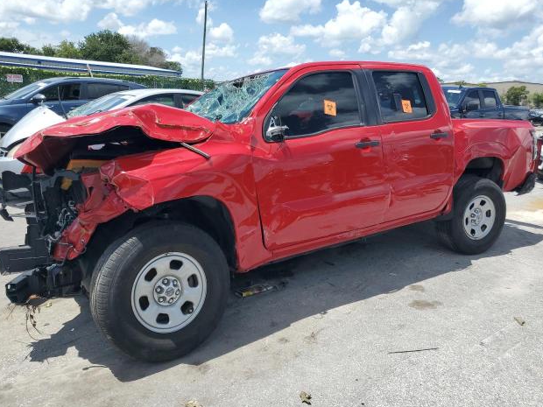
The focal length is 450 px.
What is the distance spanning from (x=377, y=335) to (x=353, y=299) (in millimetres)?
600

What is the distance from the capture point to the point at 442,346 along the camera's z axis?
310cm

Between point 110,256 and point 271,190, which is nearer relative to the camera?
point 110,256

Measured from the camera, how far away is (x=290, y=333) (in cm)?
330

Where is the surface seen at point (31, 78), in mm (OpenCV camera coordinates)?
(-10598, -5522, 19708)

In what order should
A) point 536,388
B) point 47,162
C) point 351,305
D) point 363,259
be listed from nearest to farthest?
1. point 536,388
2. point 47,162
3. point 351,305
4. point 363,259

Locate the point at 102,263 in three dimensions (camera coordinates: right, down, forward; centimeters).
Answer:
(-103, 37, 273)

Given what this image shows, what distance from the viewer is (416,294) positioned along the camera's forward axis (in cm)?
393

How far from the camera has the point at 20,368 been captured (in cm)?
290

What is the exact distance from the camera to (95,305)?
8.81ft

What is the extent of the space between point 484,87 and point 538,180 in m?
3.89

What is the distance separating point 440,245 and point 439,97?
5.62 ft

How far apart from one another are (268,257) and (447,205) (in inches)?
85.3

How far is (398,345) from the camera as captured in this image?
3117 mm

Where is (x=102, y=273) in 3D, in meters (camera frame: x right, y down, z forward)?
(-1.01, 0.42, 2.69)

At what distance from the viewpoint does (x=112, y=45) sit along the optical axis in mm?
56629

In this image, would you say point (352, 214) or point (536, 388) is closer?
point (536, 388)

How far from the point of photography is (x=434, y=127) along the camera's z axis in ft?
13.9

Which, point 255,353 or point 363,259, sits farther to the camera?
point 363,259

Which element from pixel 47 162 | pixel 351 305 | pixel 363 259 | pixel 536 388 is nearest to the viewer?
pixel 536 388

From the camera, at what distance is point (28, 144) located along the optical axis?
2993 mm

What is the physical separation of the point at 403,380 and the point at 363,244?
100 inches

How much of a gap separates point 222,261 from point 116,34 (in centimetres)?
6293
